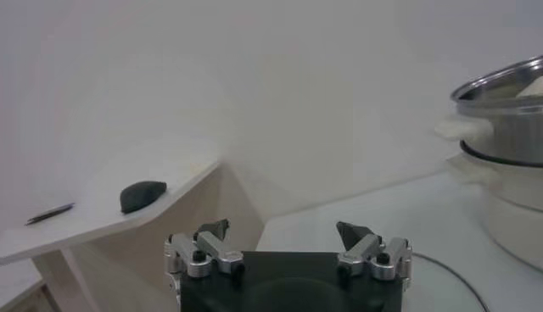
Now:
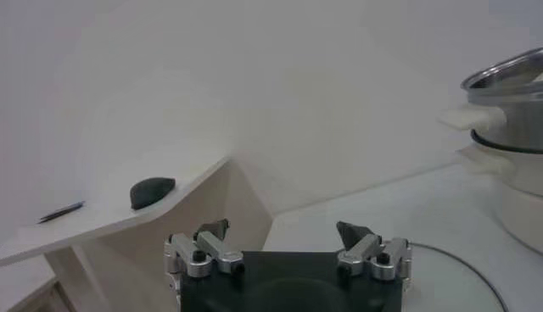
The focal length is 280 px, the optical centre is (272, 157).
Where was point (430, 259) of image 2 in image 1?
[419, 266]
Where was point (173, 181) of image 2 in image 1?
[164, 184]
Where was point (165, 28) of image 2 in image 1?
[159, 30]
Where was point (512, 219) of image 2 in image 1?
[499, 228]
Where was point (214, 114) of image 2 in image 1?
[207, 118]
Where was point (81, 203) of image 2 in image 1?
[71, 205]
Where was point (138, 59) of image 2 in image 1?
[132, 61]
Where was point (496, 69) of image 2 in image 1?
[484, 81]
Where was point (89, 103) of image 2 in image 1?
[81, 104]
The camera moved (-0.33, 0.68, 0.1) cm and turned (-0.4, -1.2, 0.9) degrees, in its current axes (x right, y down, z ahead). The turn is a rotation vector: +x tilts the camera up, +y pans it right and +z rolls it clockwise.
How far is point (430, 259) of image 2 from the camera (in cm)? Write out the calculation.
Match in image 1: (419, 266)
Lens distortion: small
Without the rotation = (419, 266) rotated by (0.4, 1.2, -0.9) degrees = (428, 263)
Disparity in y = 263 − 259 = 4 px, too small to triangulate
Depth ≈ 41.0 cm
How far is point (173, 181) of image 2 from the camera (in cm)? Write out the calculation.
Match in image 1: (164, 184)
Lens distortion: small
Without the rotation = (164, 184) rotated by (0.4, 1.2, -0.9) degrees = (171, 183)
Disparity in x = 171 − 173 = -2 px, too small to triangulate
Depth ≈ 54.5 cm
